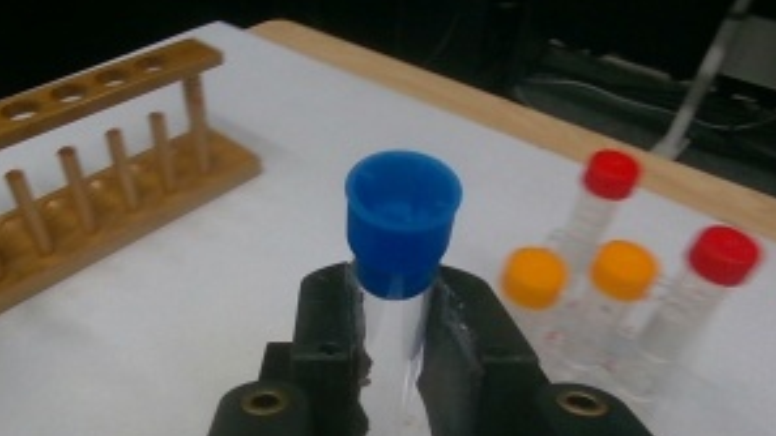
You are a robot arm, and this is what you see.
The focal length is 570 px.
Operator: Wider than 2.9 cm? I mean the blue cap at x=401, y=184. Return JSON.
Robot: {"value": false}
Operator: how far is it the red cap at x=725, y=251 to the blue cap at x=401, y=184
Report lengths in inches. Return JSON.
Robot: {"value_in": 6.8}
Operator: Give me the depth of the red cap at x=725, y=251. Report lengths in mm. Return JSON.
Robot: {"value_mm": 190}
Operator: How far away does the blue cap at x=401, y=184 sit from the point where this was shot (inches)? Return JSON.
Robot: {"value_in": 2.7}
